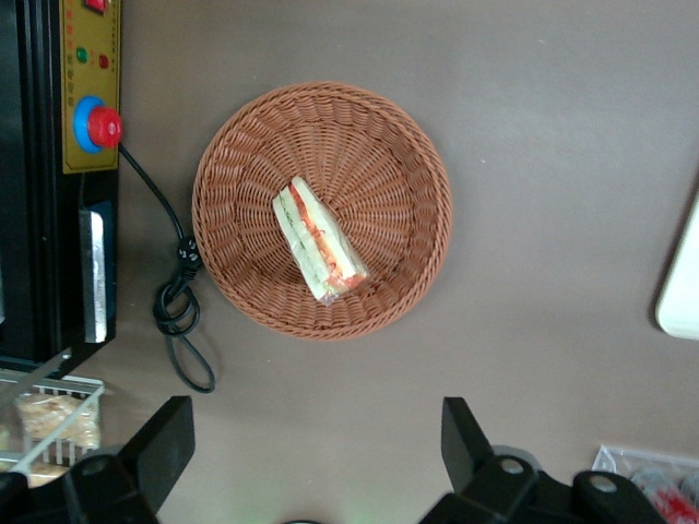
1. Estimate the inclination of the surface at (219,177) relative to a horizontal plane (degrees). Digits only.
62
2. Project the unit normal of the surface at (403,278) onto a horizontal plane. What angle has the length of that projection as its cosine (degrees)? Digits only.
28
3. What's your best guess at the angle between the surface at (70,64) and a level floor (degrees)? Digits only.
88
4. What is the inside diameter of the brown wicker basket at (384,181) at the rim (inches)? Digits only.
11
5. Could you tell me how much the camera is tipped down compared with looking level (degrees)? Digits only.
74
